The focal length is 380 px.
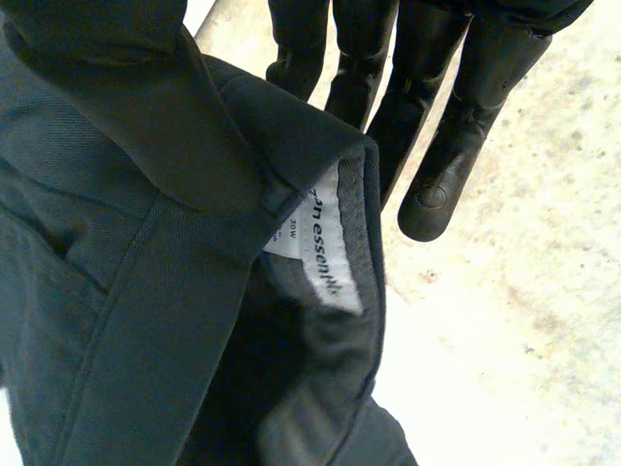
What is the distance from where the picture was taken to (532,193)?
0.635 metres

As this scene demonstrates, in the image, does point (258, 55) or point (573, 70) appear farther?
point (258, 55)

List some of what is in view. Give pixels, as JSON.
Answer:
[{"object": "shorts", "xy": [146, 291]}, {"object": "white label", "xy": [325, 248]}]

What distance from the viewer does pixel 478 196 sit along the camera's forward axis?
67.2cm

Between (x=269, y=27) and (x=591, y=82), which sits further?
(x=269, y=27)

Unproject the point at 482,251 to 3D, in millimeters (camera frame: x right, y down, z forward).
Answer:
(311, 39, 674)

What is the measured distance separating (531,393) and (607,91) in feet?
1.657

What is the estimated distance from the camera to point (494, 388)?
2.219 feet

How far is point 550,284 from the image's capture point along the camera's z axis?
24.80 inches

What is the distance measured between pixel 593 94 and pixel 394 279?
0.442 meters

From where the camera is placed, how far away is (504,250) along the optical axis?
658 millimetres

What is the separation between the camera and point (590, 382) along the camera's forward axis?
61.3 cm

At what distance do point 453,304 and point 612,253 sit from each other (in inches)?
10.05

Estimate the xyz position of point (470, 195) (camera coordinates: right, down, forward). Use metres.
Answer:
(0.290, -0.061, 0.678)

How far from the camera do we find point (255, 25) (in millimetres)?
861

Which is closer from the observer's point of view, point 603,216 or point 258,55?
point 603,216

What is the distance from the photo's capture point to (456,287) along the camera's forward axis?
0.697 metres

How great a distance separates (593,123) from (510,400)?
481mm
